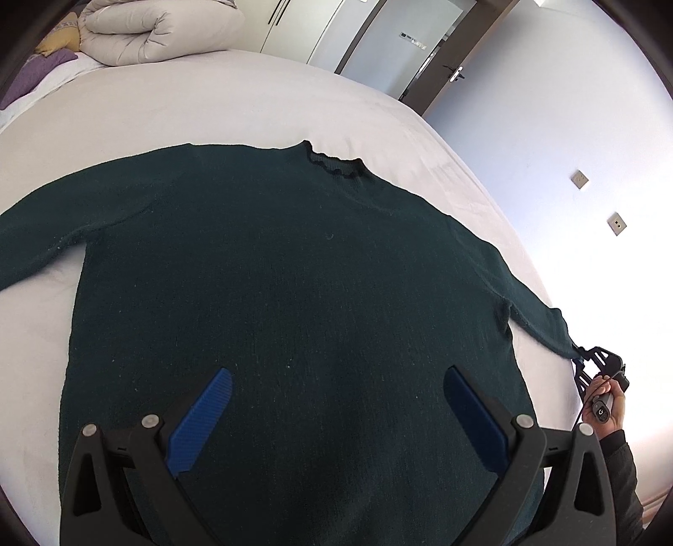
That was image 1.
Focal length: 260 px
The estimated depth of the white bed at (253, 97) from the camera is 36.0 cm.
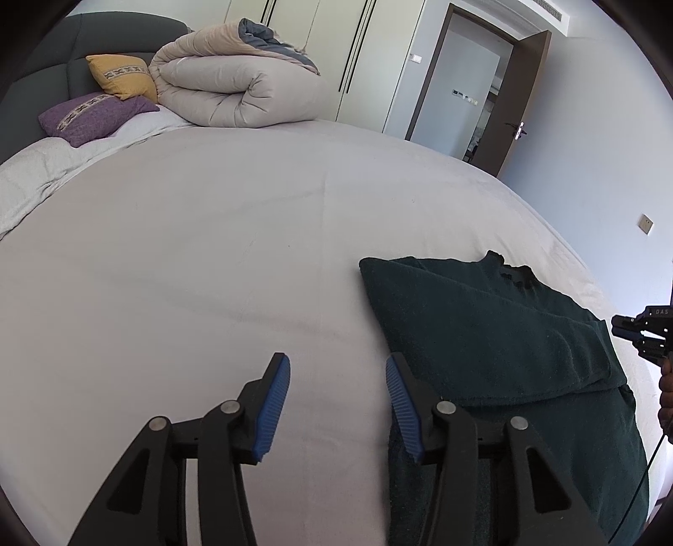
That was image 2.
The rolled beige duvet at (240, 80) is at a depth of 53.6 cm.
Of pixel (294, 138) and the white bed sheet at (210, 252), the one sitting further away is pixel (294, 138).
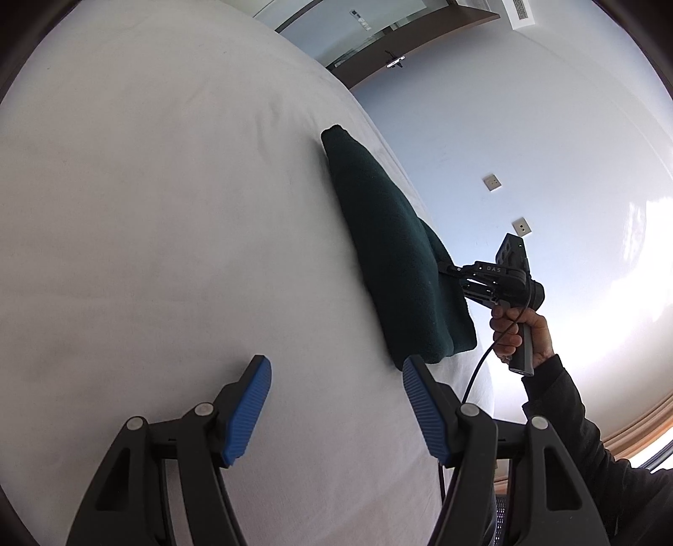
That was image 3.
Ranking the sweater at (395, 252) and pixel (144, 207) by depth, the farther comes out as the sweater at (395, 252).
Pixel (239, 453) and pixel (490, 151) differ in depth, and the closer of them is pixel (239, 453).
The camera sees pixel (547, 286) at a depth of 96.7 cm.
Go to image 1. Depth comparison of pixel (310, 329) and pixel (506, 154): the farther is pixel (506, 154).
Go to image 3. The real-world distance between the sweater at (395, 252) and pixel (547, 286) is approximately 124.5 cm.
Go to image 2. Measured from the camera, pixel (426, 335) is 17.3 cm away.
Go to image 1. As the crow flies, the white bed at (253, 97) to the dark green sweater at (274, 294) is 42.8 cm.
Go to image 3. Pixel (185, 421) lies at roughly 6.1 cm from the camera.
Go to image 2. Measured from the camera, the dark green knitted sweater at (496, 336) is 18.6 cm away.
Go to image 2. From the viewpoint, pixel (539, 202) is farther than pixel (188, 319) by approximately 116.5 cm.
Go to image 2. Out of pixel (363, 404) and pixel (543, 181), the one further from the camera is pixel (543, 181).
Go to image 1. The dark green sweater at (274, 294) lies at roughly 16.2 cm from the camera.
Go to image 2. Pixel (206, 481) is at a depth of 4.5 cm.
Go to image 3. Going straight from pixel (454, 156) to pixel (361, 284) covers 144.1 cm.
